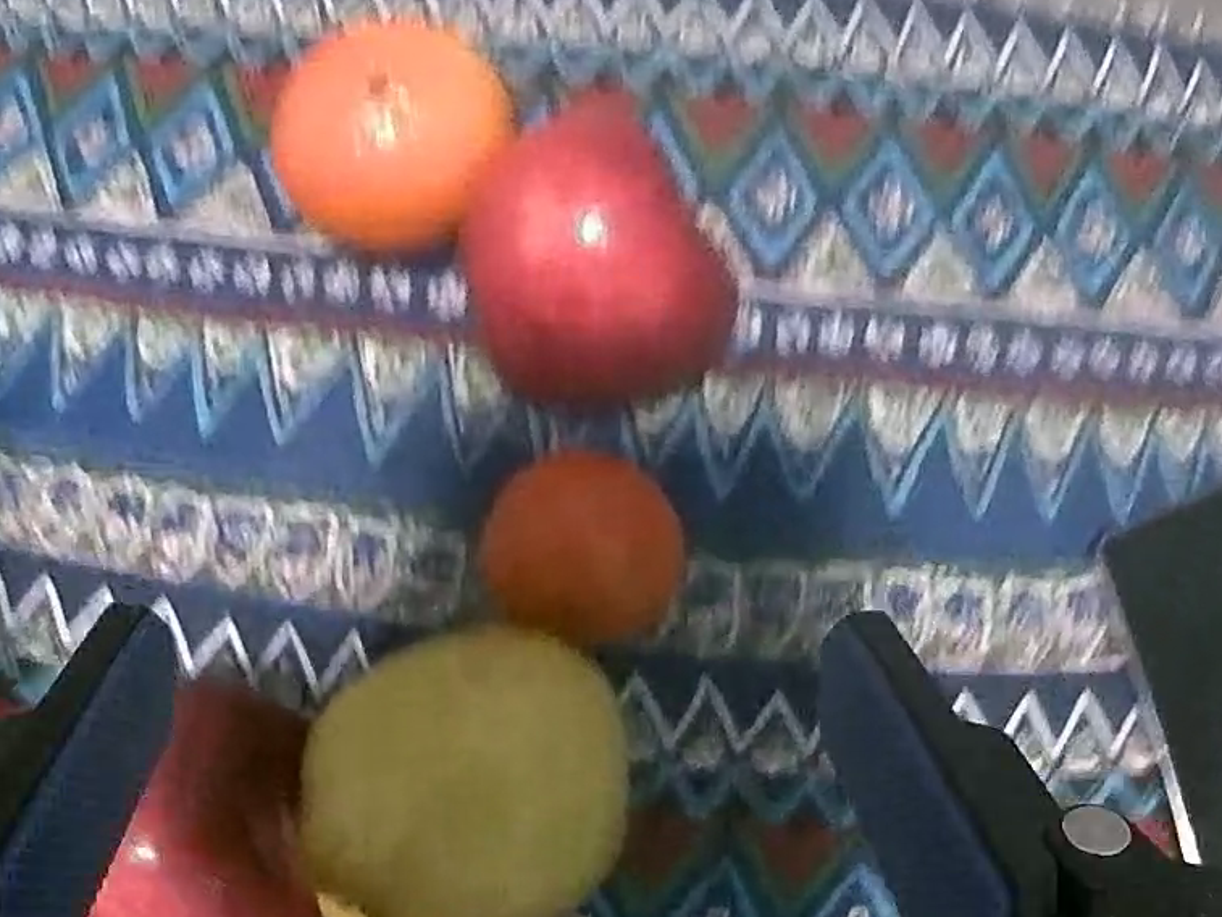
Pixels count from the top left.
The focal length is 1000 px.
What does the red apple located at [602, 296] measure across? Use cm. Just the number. 5.6
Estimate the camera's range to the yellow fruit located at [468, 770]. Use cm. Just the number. 18.0
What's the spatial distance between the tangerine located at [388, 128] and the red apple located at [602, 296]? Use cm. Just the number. 7.3
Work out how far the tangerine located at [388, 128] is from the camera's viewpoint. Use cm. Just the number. 24.6
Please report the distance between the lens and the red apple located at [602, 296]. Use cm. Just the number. 21.7
